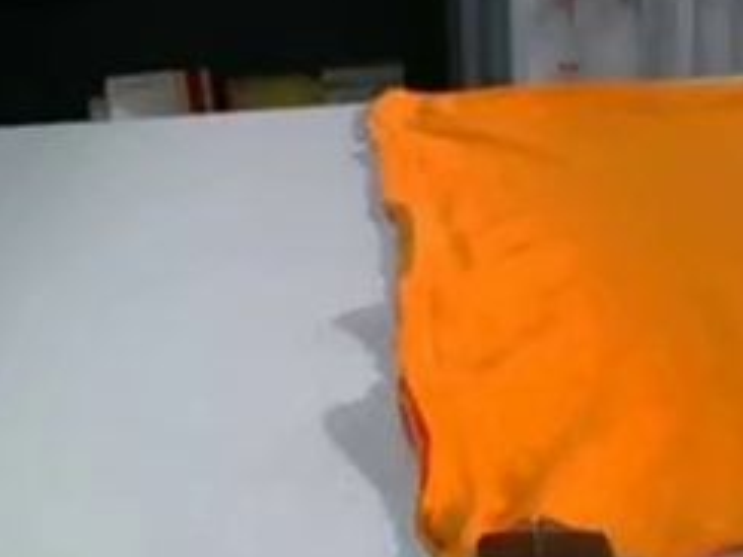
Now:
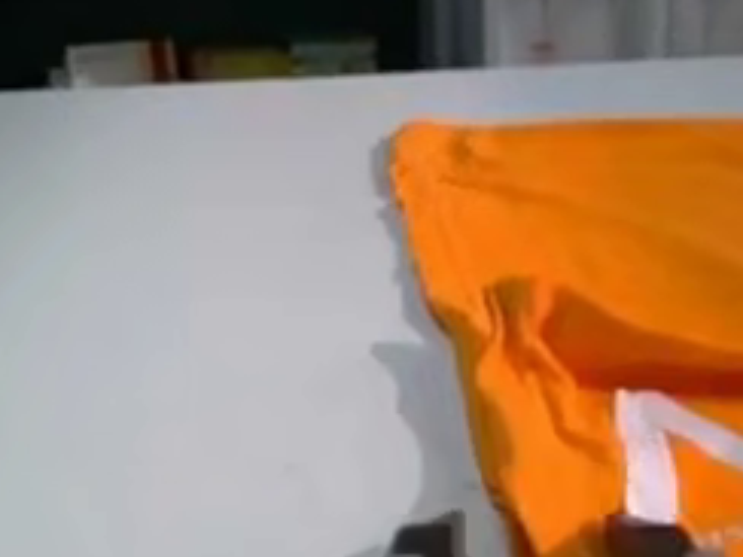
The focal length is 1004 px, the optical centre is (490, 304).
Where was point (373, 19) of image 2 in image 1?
[400, 44]
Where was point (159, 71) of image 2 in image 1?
[195, 100]
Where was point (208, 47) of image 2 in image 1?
[241, 75]
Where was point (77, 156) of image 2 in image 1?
[110, 187]
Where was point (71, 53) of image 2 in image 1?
[110, 84]
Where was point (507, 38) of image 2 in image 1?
[535, 59]
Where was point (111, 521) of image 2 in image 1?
[136, 534]
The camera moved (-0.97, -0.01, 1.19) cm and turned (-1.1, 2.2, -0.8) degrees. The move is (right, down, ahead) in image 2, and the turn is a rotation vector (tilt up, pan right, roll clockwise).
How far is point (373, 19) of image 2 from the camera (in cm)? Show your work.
Match in image 1: (400, 44)
Lens distortion: small
Without the rotation = (400, 44) rotated by (1.1, -2.2, 0.8) degrees = (364, 21)
Parallax in x = 364 − 373 = -9 px, too small to triangulate
Depth ≈ 182.0 cm
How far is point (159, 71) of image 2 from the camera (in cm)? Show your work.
Match in image 1: (195, 100)
Lens distortion: small
Without the rotation = (195, 100) rotated by (1.1, -2.2, 0.8) degrees = (154, 73)
Parallax in x = 154 − 159 = -5 px, too small to triangulate
Depth ≈ 174.3 cm
